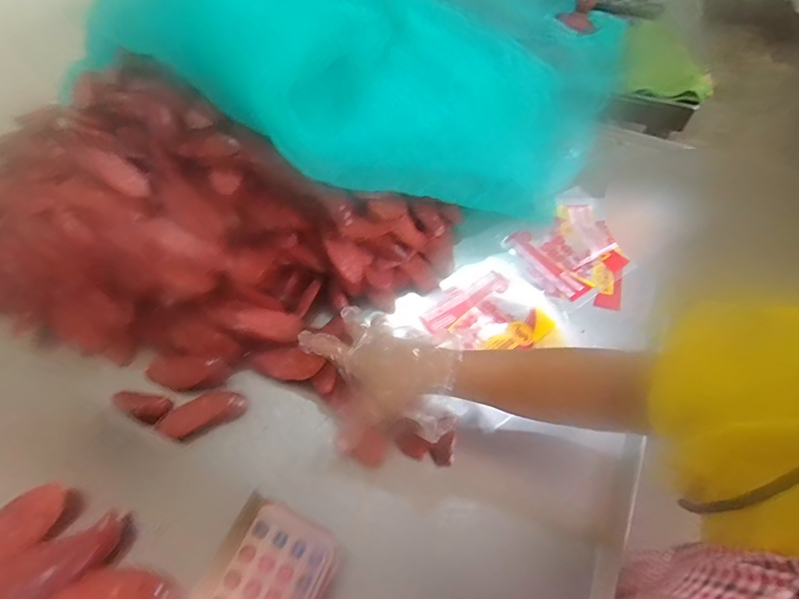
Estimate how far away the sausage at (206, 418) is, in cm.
49.2
